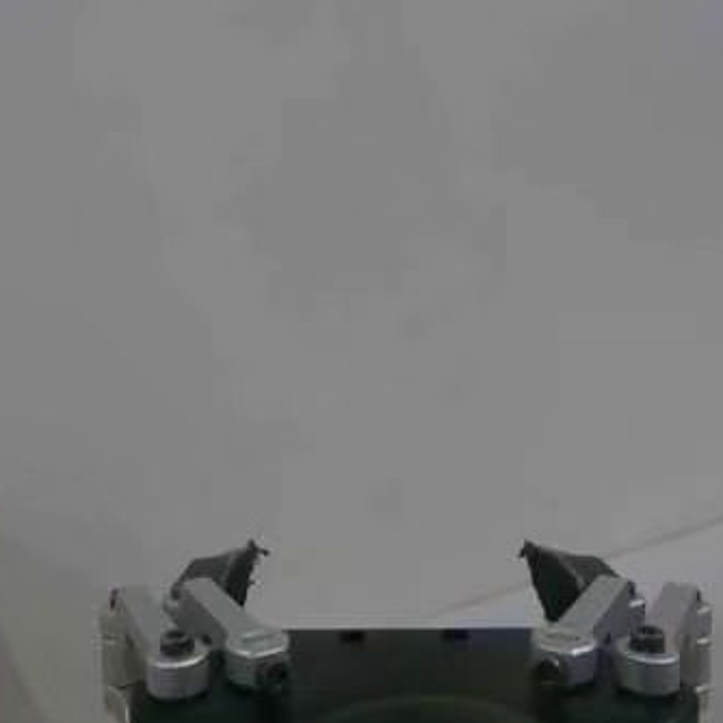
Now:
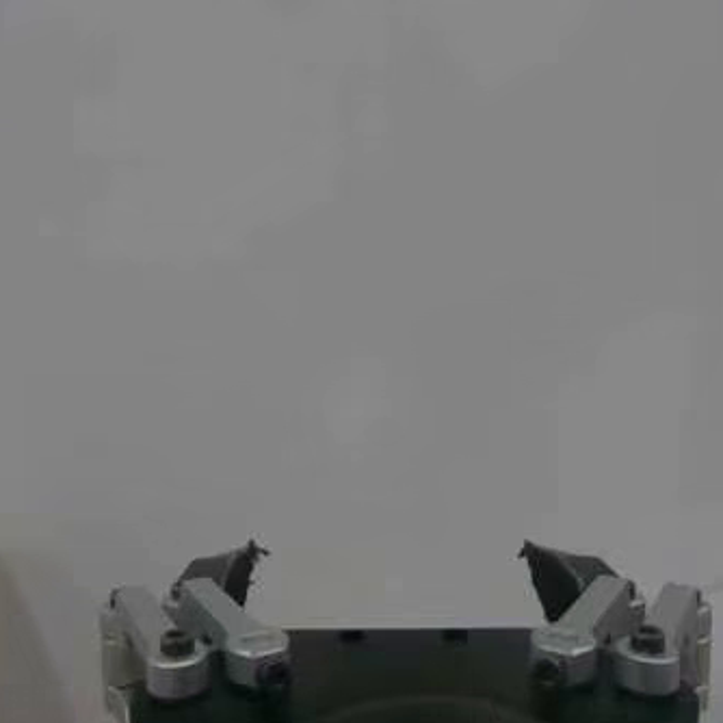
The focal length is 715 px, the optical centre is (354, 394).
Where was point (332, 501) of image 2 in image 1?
[278, 456]
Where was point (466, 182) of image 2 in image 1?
[411, 133]
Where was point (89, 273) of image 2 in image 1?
[26, 223]
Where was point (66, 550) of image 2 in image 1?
[7, 508]
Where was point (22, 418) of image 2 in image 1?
out of view
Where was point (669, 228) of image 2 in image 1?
[614, 182]
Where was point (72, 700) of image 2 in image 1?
[18, 659]
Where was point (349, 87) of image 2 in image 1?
[292, 32]
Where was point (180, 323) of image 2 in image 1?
[121, 275]
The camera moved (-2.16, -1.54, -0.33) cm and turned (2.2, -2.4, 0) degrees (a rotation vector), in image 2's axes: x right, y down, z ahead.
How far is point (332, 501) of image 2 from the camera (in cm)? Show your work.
Same point in image 1: (278, 456)
Lens distortion: small
Corrected for the turn = (278, 456) rotated by (-2.2, 2.4, 0) degrees = (308, 483)
Shift in x = 308 - 332 = -24 px
Pixels from centre = 308 - 354 = -46 px
Depth = (focal length × move right - pixels from centre × move ahead) / shift = (715 × (-2.16) - (-46) × (-0.33)) / (-24) = (-1544.4 - 15.18) / (-24) = -1559.58 / (-24) = 65.0 cm
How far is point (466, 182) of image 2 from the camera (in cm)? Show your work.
Same point in image 1: (411, 133)
Lens distortion: small
Corrected for the turn = (411, 133) rotated by (-2.2, 2.4, 0) degrees = (440, 163)
Shift in x = 440 - 466 = -26 px
Pixels from centre = 440 - 354 = 86 px
Depth = (focal length × move right - pixels from centre × move ahead) / shift = (715 × (-2.16) - 86 × (-0.33)) / (-26) = (-1544.4 - (-28.38)) / (-26) = -1516.02 / (-26) = 58.3 cm
